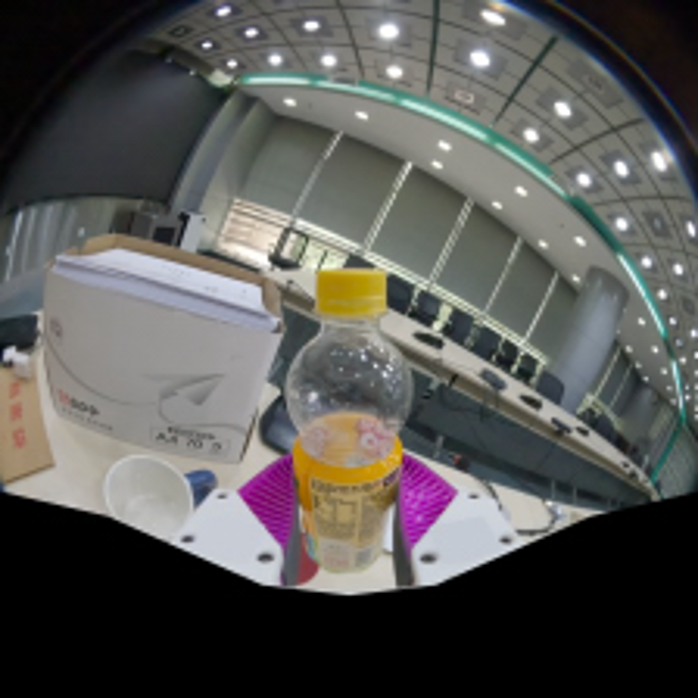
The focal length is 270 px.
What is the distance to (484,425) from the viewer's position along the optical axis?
5.656 ft

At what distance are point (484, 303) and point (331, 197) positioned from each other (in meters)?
3.642

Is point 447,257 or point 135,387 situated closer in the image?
point 135,387

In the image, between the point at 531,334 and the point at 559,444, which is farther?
the point at 531,334

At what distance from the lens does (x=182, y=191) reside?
2933mm

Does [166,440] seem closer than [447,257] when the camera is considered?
Yes

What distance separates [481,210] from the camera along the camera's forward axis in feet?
14.471

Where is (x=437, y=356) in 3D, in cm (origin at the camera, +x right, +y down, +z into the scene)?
(50.8, 4.8, 151.1)

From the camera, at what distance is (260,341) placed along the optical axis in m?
0.249

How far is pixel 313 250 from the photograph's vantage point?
464.8cm

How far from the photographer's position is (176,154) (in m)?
2.393

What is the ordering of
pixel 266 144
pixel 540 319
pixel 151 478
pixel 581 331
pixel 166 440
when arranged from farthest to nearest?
pixel 540 319, pixel 266 144, pixel 581 331, pixel 166 440, pixel 151 478

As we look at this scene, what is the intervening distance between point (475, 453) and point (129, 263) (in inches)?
96.83

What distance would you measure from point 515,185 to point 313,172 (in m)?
3.394

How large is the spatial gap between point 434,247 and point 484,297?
1490 mm

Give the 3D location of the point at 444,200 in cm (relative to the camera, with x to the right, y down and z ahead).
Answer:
(177.8, -276.6, 435.9)

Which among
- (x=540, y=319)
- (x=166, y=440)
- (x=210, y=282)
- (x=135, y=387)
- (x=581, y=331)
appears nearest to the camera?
(x=135, y=387)

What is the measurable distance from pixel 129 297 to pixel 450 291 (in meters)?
5.388

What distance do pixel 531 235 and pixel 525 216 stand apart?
2.509 feet

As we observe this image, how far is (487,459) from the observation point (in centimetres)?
210.2

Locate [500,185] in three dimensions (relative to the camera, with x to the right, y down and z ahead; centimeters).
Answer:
(224.4, -242.4, 303.0)

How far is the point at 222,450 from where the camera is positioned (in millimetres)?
311

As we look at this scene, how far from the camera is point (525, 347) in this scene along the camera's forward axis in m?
5.399
